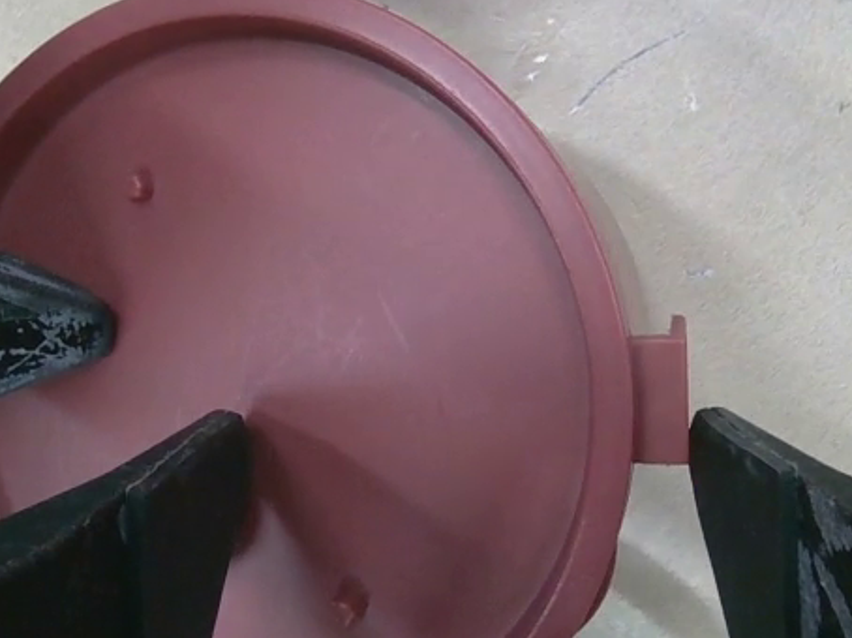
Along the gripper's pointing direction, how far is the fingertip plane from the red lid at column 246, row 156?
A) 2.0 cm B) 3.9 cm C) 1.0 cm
B) 3.9 cm
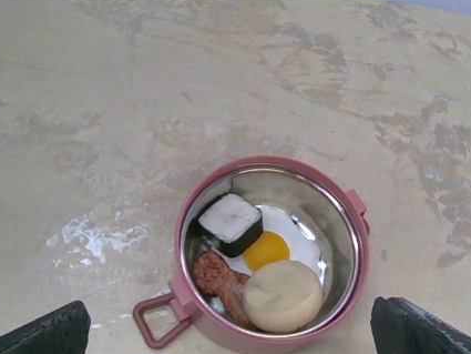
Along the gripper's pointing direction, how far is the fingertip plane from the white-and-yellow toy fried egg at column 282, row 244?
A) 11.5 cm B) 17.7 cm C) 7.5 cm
B) 17.7 cm
